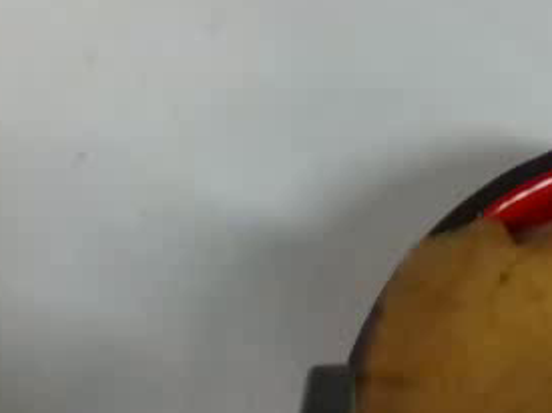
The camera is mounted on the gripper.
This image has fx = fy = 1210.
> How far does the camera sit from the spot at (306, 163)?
I'd estimate 304mm.
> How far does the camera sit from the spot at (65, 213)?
I'd estimate 297mm.
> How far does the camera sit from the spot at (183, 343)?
I'd estimate 294mm.
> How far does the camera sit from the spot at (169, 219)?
I'd estimate 299mm.
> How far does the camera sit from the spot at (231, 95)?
I'd estimate 305mm.
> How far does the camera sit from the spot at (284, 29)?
I'd estimate 309mm.
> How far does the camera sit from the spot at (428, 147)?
Estimated at 308mm.
